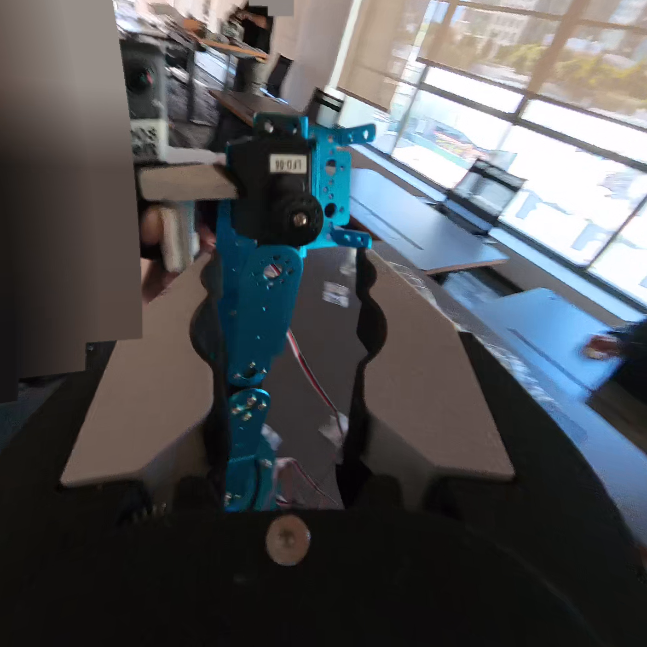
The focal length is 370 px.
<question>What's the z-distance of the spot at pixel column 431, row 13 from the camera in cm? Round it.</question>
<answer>roughly 356cm</answer>
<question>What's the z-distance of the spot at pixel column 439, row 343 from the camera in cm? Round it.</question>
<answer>roughly 9cm</answer>
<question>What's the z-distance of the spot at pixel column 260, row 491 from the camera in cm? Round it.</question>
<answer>roughly 28cm</answer>
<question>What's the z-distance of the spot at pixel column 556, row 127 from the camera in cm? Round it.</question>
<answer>roughly 311cm</answer>
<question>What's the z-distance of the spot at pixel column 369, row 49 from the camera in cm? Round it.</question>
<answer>roughly 418cm</answer>
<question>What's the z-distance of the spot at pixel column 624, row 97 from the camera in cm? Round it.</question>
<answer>roughly 274cm</answer>
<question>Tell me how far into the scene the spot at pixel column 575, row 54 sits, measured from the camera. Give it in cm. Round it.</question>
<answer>roughly 286cm</answer>
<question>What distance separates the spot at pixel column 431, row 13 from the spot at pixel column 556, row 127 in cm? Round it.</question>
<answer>roughly 181cm</answer>
